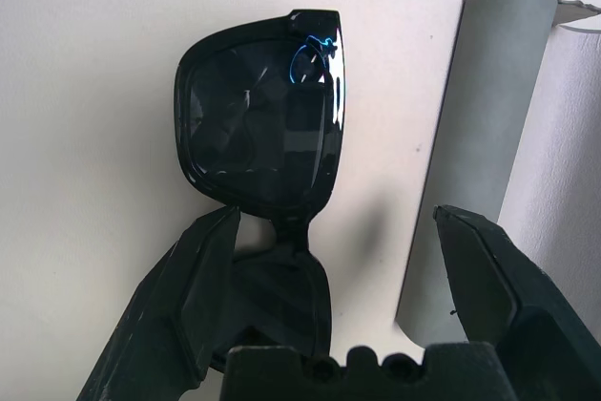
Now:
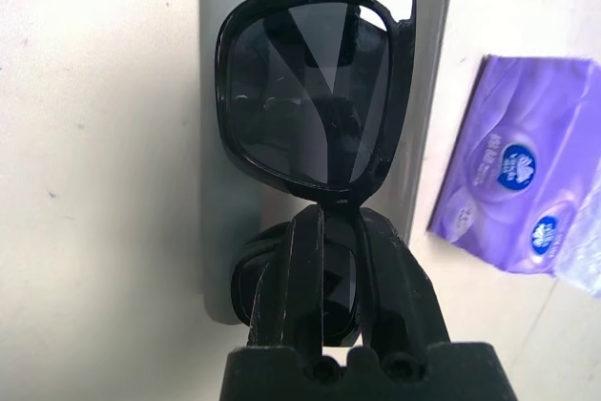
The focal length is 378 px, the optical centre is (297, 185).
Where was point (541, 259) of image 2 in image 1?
out of view
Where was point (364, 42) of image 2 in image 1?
moved
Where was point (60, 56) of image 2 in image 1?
[349, 81]
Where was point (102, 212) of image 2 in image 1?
[343, 228]
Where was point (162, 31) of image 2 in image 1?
[428, 61]
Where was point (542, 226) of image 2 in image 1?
out of view
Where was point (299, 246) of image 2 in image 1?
on the gripper
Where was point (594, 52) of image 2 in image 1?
out of view
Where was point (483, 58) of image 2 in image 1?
out of view
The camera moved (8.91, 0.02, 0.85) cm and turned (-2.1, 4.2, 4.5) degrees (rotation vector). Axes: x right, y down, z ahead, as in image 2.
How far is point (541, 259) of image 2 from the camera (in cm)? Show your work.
Same point in image 1: out of view, so can't triangulate
Estimated depth ≈ 21.1 cm
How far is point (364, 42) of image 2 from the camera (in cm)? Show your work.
Same point in image 1: it moved, so can't triangulate
Estimated depth ≈ 10.1 cm
